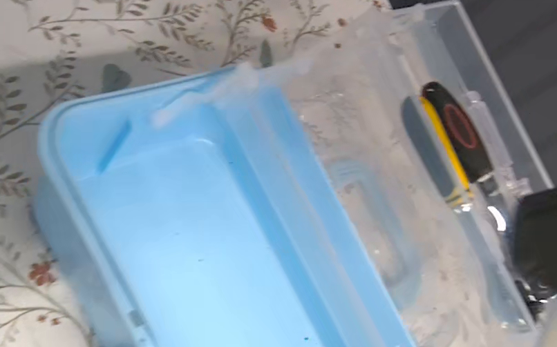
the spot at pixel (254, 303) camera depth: 0.309 metres
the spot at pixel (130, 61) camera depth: 0.333 metres
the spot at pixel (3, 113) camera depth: 0.263 metres
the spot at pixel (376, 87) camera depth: 0.298 metres
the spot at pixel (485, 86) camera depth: 0.360 metres
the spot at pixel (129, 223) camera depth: 0.278 metres
